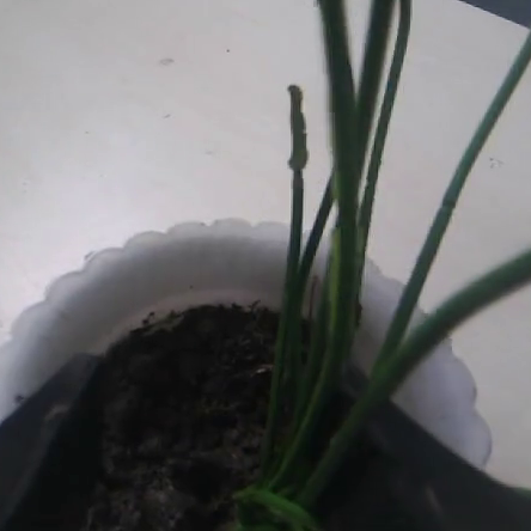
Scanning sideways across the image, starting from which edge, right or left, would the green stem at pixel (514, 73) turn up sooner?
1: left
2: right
2

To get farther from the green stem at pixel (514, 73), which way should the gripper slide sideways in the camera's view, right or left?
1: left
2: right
1

